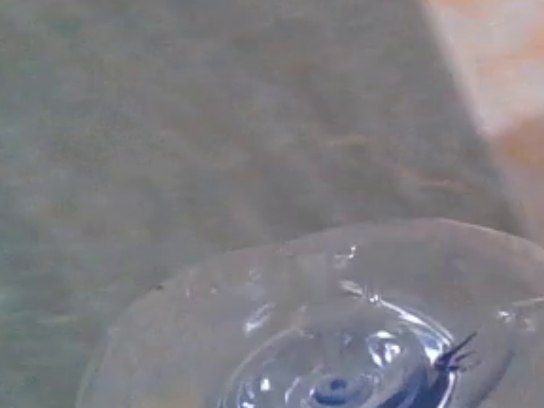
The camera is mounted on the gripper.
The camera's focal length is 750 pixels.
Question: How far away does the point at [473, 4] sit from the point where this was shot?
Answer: ~0.563 meters

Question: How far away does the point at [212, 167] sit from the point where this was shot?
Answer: ~0.438 meters

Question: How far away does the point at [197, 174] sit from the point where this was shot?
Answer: ~0.432 meters

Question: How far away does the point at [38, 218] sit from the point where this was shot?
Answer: ~0.375 meters

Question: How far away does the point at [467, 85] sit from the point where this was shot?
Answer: ~0.596 meters

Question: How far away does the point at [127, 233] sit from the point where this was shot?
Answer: ~0.401 meters

